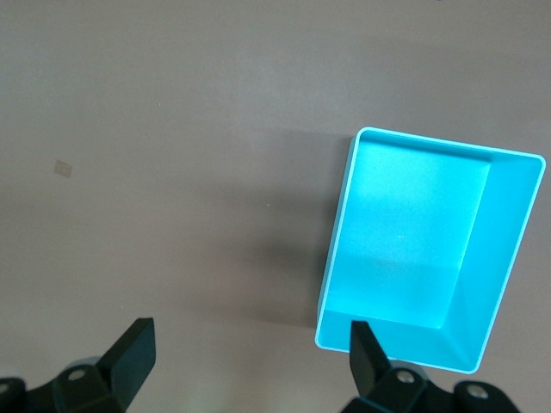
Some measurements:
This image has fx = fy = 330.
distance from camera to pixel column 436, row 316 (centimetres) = 56.9
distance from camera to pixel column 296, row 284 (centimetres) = 57.4
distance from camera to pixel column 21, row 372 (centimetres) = 64.5
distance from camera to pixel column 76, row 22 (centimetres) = 51.2
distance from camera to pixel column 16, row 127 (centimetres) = 55.1
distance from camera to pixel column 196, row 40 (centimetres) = 50.7
